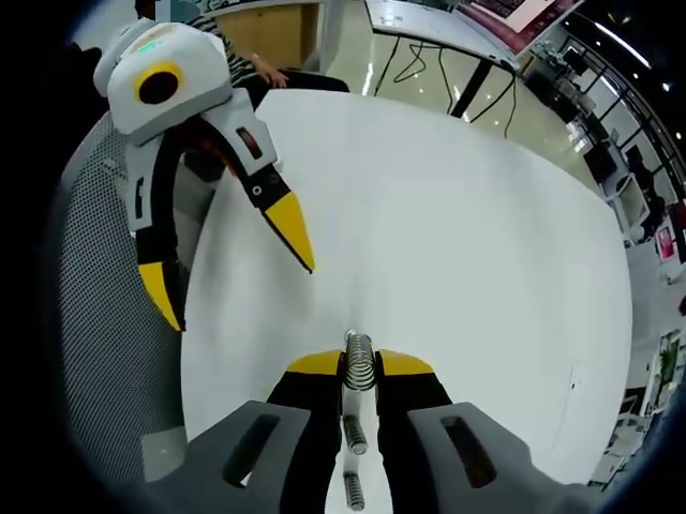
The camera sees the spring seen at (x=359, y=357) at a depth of 11.1 cm.
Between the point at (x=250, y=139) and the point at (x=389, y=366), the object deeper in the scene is the point at (x=250, y=139).
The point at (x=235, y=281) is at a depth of 20.8 cm.
